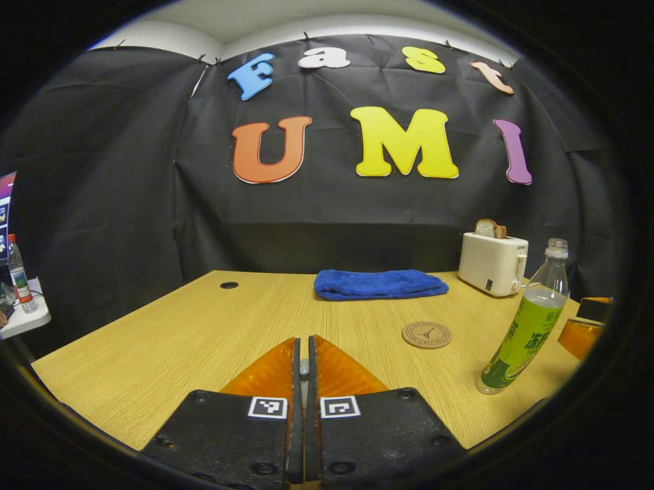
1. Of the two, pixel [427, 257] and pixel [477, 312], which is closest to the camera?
pixel [477, 312]
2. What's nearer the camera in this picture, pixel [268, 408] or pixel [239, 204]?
pixel [268, 408]
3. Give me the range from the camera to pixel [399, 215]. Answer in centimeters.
63.1
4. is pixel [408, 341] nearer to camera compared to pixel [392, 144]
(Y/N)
Y
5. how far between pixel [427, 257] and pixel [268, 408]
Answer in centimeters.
67.8
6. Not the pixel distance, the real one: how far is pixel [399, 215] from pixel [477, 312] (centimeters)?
38.8
